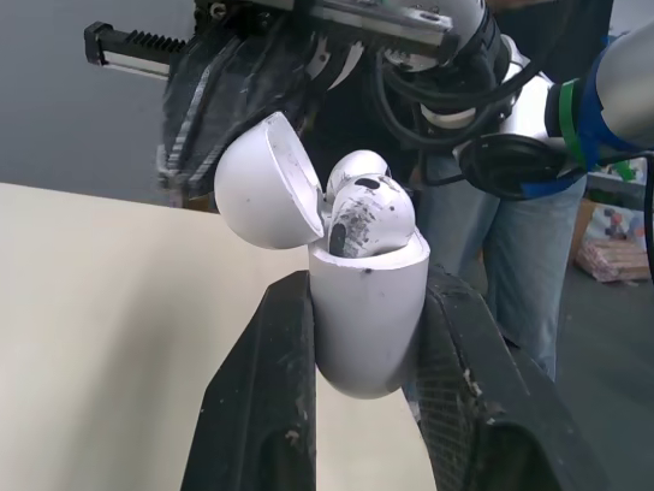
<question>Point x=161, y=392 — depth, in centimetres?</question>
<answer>Roughly 25.7 centimetres from the viewpoint.</answer>
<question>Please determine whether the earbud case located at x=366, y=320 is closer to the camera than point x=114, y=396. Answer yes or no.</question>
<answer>yes</answer>
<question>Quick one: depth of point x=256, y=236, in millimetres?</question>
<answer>Estimated at 84 millimetres.</answer>
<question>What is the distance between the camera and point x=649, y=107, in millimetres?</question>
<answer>It's 237 millimetres away.</answer>
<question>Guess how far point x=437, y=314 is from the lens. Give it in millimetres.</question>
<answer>73 millimetres from the camera.</answer>
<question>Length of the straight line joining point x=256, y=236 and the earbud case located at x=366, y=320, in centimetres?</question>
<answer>About 2.5 centimetres apart.</answer>
